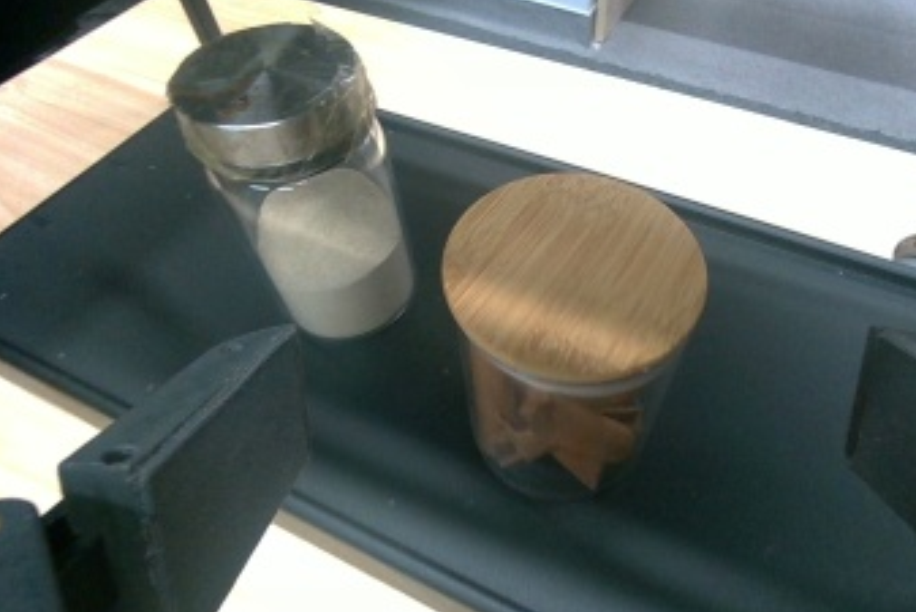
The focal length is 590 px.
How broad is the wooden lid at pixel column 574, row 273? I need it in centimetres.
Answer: around 6.5 centimetres
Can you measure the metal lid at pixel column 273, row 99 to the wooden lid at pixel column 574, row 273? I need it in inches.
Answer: around 3.9 inches
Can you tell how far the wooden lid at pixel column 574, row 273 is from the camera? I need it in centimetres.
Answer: around 15.0 centimetres
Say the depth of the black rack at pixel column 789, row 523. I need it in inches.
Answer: around 7.9 inches
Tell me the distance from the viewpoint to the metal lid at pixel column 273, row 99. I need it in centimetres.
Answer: around 16.4 centimetres
